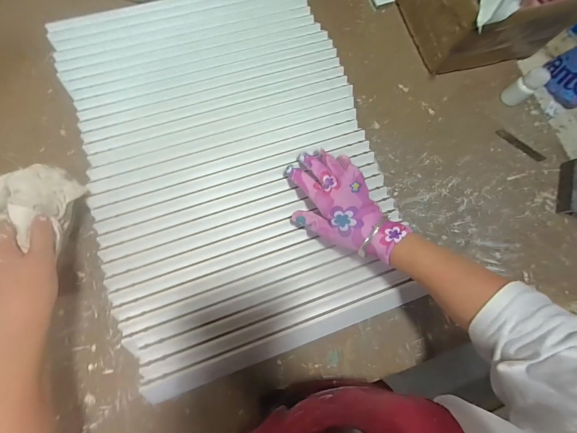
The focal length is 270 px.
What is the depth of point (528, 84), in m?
0.477
